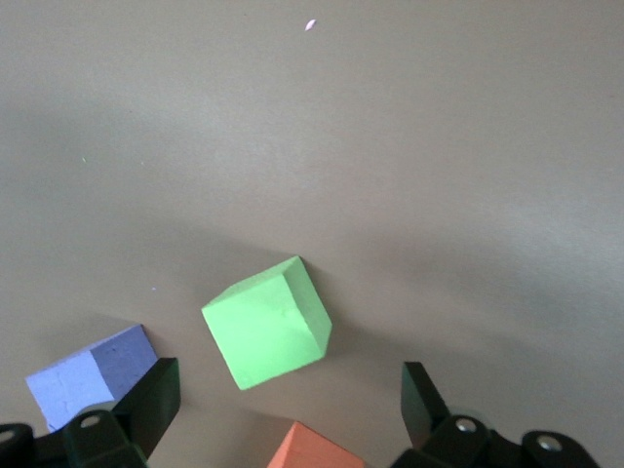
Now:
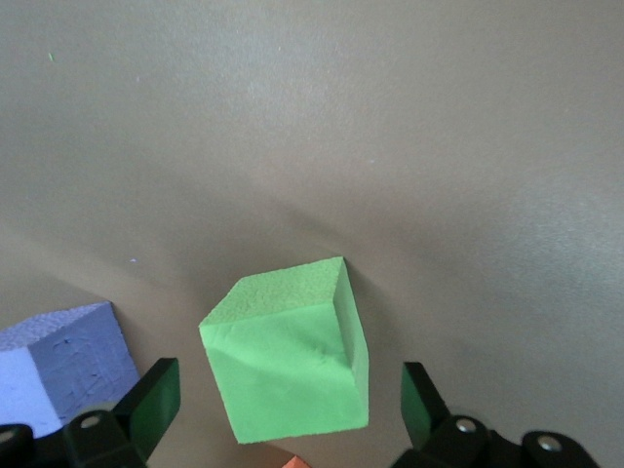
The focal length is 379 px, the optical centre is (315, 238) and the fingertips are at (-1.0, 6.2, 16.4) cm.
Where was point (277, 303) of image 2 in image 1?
[250, 286]
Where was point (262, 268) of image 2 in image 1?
[246, 275]
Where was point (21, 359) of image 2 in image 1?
[86, 360]
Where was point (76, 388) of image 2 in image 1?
[124, 382]
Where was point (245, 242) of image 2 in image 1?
[231, 259]
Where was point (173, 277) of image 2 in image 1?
[184, 296]
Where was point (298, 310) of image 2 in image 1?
[262, 284]
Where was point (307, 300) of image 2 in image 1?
[268, 278]
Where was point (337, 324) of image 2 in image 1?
[289, 288]
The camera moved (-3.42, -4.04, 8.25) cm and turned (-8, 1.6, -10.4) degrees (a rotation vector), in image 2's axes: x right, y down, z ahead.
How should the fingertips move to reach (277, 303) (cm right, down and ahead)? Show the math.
In image 1: (250, 286)
Lens distortion: small
Corrected for the turn = (250, 286) rotated by (8, -1.6, 10.4) degrees = (237, 220)
Shift in y = 220 - 303 = -83 px
Pixels from centre = 220 - 238 = -18 px
Depth = (focal length * move down - pixels from centre * move ahead) / shift = (379 * (-4.04) - (-18) * 8.25) / (-83) = (-1531.16 - (-148.5)) / (-83) = -1382.66 / (-83) = 16.7 cm
Right of the camera = (x - centre x) * depth / focal length = (277 - 315) * 16.7 / 379 = -1.7 cm
Down from the camera = (y - centre y) * depth / focal length = (303 - 238) * 16.7 / 379 = 2.9 cm
Offset = (right, down, depth) - fingertips = (-1.7, 2.9, 16.7) - (-1.0, 6.2, 16.4) = (-0.7, -3.3, 0.3) cm
Is that point where the fingertips would close? no
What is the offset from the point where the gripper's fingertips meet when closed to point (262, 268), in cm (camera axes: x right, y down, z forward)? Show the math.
In image 1: (246, 275)
Lens distortion: small
Corrected for the turn = (246, 275) rotated by (8, -1.6, 10.4) degrees = (234, 208)
Shift in y = 208 - 268 = -60 px
Pixels from centre = 208 - 238 = -30 px
Depth = (focal length * move down - pixels from centre * move ahead) / shift = (379 * (-4.04) - (-30) * 8.25) / (-60) = (-1531.16 - (-247.5)) / (-60) = -1283.66 / (-60) = 21.4 cm
Right of the camera = (x - centre x) * depth / focal length = (262 - 315) * 21.4 / 379 = -3.0 cm
Down from the camera = (y - centre y) * depth / focal length = (268 - 238) * 21.4 / 379 = 1.7 cm
Offset = (right, down, depth) - fingertips = (-3.0, 1.7, 21.4) - (-1.0, 6.2, 16.4) = (-2.0, -4.5, 5.0) cm
Is that point where the fingertips would close? no
